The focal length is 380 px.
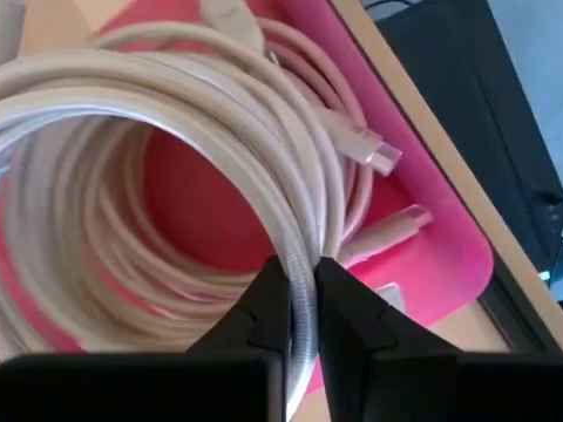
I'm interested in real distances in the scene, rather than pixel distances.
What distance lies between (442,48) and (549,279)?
1.201 ft

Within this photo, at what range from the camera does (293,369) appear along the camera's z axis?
0.10 m

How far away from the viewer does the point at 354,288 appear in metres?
0.09

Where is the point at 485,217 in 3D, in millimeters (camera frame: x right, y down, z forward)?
(111, 4, 213)

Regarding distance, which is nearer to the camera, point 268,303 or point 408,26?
point 268,303

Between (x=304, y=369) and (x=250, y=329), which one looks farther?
(x=304, y=369)

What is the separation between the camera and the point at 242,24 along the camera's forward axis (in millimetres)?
165

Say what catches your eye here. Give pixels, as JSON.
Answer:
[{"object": "cream cable coil", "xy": [106, 176]}, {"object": "pink tray", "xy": [427, 251]}]

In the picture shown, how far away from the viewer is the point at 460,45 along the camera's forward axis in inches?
21.19

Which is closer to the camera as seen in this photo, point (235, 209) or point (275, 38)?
point (275, 38)

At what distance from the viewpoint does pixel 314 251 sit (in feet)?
0.33

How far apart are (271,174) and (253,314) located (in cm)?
4.0

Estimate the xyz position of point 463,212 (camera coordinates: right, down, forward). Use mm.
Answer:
(75, 1, 161)

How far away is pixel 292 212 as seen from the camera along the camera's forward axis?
10.0 cm

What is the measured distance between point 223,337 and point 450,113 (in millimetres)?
564

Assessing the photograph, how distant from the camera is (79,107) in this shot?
0.338 ft

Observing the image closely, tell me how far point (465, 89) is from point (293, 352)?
554mm

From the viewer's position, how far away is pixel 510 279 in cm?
21.4
